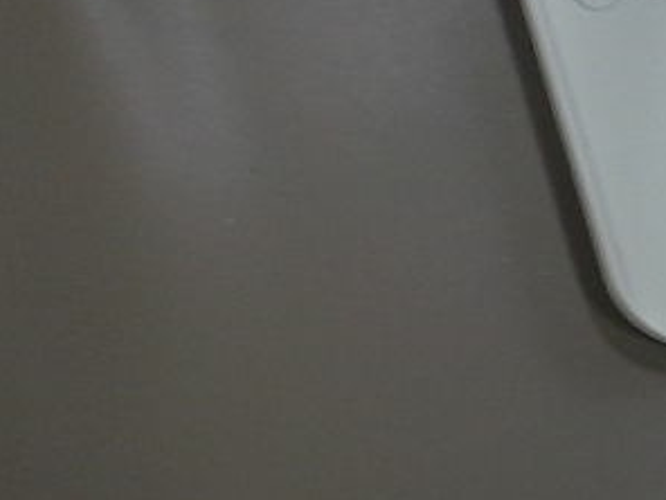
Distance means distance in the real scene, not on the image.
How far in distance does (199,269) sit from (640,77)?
0.213m

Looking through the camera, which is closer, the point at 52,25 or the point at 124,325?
the point at 124,325

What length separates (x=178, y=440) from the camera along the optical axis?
36.2 centimetres

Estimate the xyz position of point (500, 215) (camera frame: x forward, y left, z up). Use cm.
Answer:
(41.9, -6.7, 1.4)

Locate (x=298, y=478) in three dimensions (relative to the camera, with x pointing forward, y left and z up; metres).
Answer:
(0.366, 0.012, -0.080)

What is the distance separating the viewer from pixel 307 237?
0.397 meters

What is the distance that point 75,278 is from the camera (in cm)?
37.3

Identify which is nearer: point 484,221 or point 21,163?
point 21,163

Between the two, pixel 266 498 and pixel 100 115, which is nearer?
pixel 266 498

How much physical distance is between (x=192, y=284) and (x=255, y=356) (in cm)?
3.4

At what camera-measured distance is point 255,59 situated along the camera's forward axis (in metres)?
0.417

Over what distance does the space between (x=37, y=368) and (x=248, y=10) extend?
16.2 centimetres

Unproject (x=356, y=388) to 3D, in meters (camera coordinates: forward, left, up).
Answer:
(0.381, -0.009, -0.051)

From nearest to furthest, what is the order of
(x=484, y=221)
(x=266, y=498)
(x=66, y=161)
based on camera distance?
(x=266, y=498)
(x=66, y=161)
(x=484, y=221)

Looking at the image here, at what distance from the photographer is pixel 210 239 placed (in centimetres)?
38.8

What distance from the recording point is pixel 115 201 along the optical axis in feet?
1.264

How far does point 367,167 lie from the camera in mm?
412

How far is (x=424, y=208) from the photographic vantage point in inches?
16.21

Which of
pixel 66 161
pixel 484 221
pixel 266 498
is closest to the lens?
pixel 266 498

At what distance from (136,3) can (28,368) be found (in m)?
0.146

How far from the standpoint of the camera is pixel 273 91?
1.359 ft

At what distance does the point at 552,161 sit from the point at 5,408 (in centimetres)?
23.2

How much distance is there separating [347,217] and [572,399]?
0.112 metres
